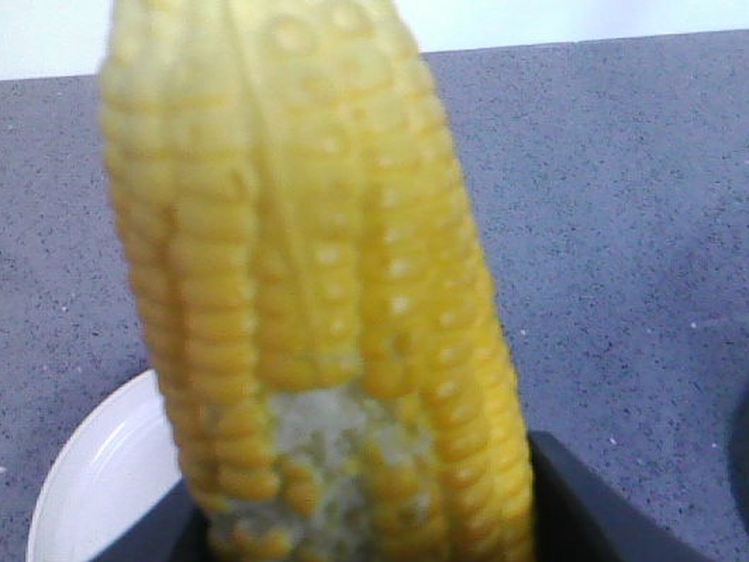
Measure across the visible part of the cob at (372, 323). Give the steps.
Real span ≈ 4.5 cm
Edges: (158, 377), (494, 293)
Apparent span = √((494 − 158)² + (377 − 293)²) = 346 px
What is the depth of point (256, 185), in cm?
7.6
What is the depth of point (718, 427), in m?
0.423
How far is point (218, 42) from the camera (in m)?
0.076
